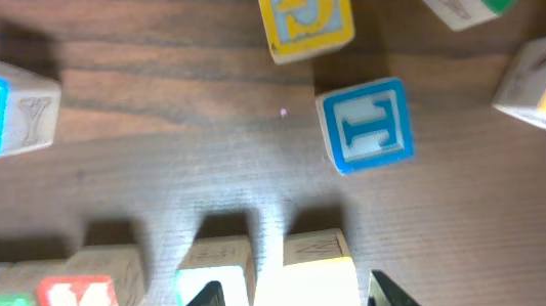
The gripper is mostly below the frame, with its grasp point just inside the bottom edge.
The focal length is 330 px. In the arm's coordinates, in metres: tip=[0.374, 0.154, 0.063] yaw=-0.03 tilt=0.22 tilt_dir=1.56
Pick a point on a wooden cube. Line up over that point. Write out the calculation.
Wooden cube: pixel (11, 97)
Going straight down, the gripper lands at: (288, 223)
Gap right in the picture ≈ -0.103 m
Gap up in the picture ≈ 0.059 m
Picture right, in the arm's axes = (cos(yaw), sin(yaw)) = (cos(-0.03), sin(-0.03)) = (1.000, -0.030)
Picture up, in the arm's axes = (-sin(yaw), cos(yaw)) = (0.030, 1.000)
Move = gap right × picture right + gap up × picture up = -0.103 × (1.000, -0.030) + 0.059 × (0.030, 1.000) = (-0.101, 0.062) m
Target = tip + move = (0.374, 0.154) + (-0.101, 0.062) = (0.273, 0.216) m
Length of the move = √((-0.101)² + 0.062²) = 0.119 m
Lined up already (within 0.02 m)? 0.119 ≥ 0.02, so no
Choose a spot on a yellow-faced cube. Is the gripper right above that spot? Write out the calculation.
Yellow-faced cube: pixel (309, 26)
Going straight down, the gripper lands at: (288, 223)
Gap right in the picture ≈ 0.008 m
Gap up in the picture ≈ 0.083 m
Picture right, in the arm's axes = (cos(yaw), sin(yaw)) = (cos(-0.03), sin(-0.03)) = (1.000, -0.030)
Picture up, in the arm's axes = (-sin(yaw), cos(yaw)) = (0.030, 1.000)
Move = gap right × picture right + gap up × picture up = 0.008 × (1.000, -0.030) + 0.083 × (0.030, 1.000) = (0.010, 0.083) m
Target = tip + move = (0.374, 0.154) + (0.010, 0.083) = (0.384, 0.237) m
Length of the move = √(0.010² + 0.083²) = 0.084 m
Lined up (within 0.02 m)? 0.084 ≥ 0.02, so no
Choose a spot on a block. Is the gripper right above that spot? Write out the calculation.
Block: pixel (363, 111)
Going straight down, the gripper lands at: (288, 223)
Gap right in the picture ≈ 0.027 m
Gap up in the picture ≈ 0.055 m
Picture right, in the arm's axes = (cos(yaw), sin(yaw)) = (cos(-0.03), sin(-0.03)) = (1.000, -0.030)
Picture up, in the arm's axes = (-sin(yaw), cos(yaw)) = (0.030, 1.000)
Move = gap right × picture right + gap up × picture up = 0.027 × (1.000, -0.030) + 0.055 × (0.030, 1.000) = (0.029, 0.054) m
Target = tip + move = (0.374, 0.154) + (0.029, 0.054) = (0.403, 0.208) m
Length of the move = √(0.029² + 0.054²) = 0.061 m
Lined up (within 0.02 m)? 0.061 ≥ 0.02, so no
